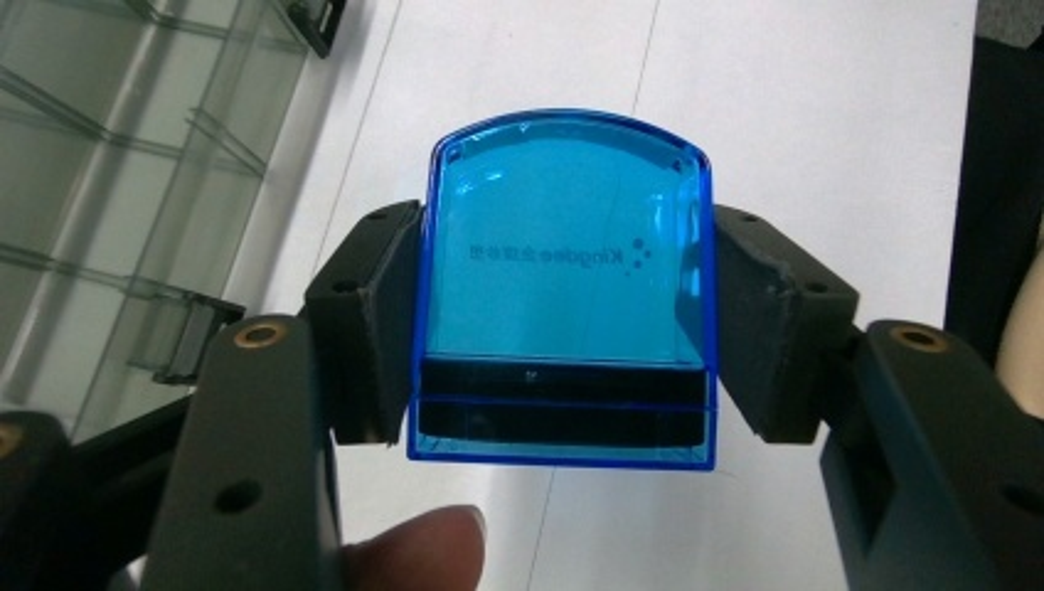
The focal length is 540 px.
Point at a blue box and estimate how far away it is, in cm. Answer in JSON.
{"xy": [567, 343], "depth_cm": 8.9}
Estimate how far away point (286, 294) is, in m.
0.178
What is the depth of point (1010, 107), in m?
0.184
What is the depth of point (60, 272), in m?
0.181
